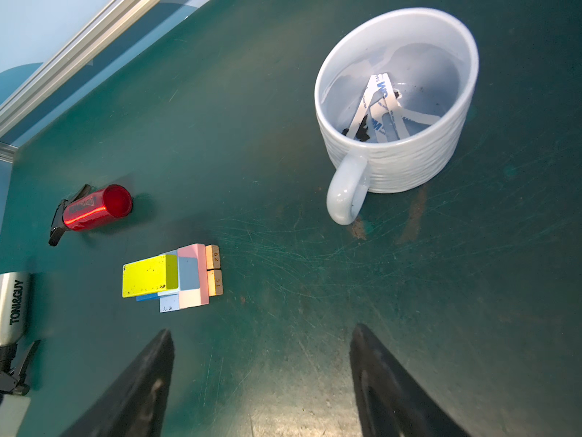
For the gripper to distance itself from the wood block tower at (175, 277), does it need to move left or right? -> Right.
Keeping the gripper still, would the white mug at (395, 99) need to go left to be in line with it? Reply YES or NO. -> YES.
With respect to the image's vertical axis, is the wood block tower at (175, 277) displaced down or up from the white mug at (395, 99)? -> Down.
